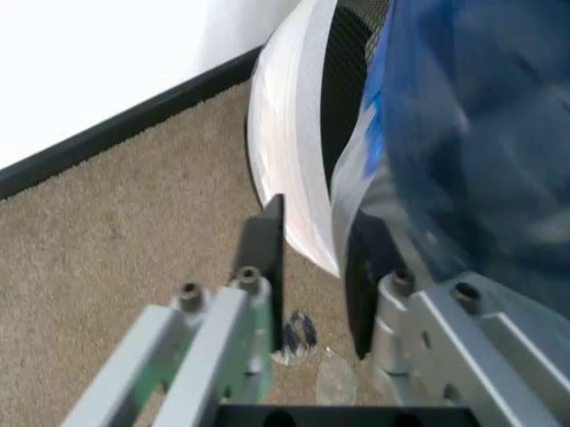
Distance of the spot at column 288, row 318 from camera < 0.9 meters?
yes

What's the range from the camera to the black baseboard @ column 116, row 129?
The scene depth at the black baseboard @ column 116, row 129 is 0.473 meters.

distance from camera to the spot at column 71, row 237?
From where the picture was taken, the spot at column 71, row 237 is about 0.463 meters away.

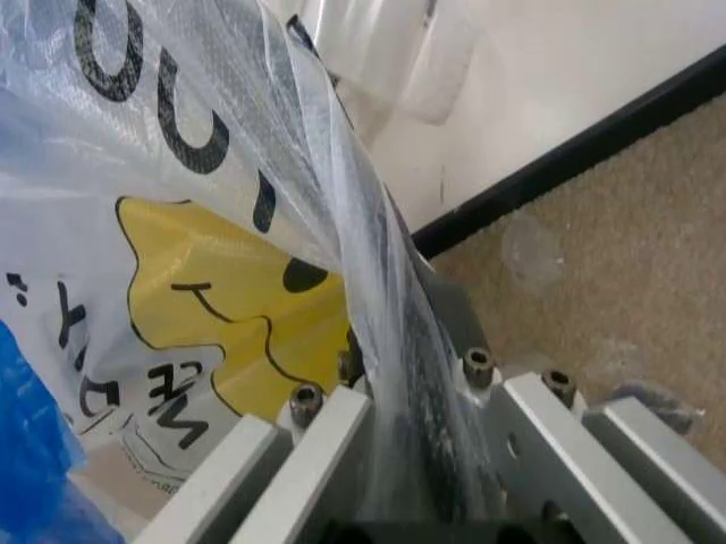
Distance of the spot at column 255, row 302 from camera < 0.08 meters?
no

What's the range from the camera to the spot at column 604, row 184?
The scene depth at the spot at column 604, row 184 is 0.462 meters.

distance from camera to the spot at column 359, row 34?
From where the picture was taken, the spot at column 359, row 34 is about 0.298 meters away.

